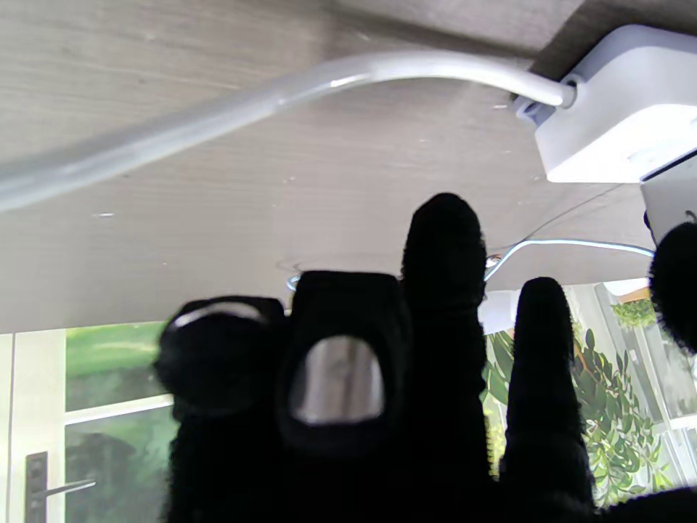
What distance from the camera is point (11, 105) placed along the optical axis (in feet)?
0.388

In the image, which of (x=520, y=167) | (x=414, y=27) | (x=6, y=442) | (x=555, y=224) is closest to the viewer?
(x=414, y=27)

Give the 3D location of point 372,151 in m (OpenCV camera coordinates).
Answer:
(0.010, -0.044, 0.159)

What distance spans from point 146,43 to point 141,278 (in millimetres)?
216

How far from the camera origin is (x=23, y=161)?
0.138 meters

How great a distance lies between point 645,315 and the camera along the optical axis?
32.99 inches

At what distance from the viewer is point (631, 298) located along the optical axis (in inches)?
32.63

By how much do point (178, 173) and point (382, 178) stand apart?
3.29 inches

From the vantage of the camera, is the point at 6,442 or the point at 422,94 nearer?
the point at 422,94

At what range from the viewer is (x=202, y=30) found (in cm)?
9.9

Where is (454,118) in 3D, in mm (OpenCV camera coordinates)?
(40, -53, 143)

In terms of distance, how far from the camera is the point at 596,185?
0.724 feet

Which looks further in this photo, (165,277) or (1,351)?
(1,351)

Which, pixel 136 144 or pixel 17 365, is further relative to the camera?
pixel 17 365

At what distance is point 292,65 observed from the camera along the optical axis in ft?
0.368

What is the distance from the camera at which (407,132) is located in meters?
0.149

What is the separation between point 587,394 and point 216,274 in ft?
2.332

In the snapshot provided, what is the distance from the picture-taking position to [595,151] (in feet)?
0.382

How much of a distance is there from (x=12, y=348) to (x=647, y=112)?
0.566 meters

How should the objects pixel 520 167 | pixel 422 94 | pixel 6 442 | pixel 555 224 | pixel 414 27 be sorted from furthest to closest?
pixel 6 442 > pixel 555 224 > pixel 520 167 > pixel 422 94 > pixel 414 27

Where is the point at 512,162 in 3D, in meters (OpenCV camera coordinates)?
(0.078, -0.047, 0.181)

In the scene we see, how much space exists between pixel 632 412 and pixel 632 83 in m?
0.885

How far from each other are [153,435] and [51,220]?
0.370 meters
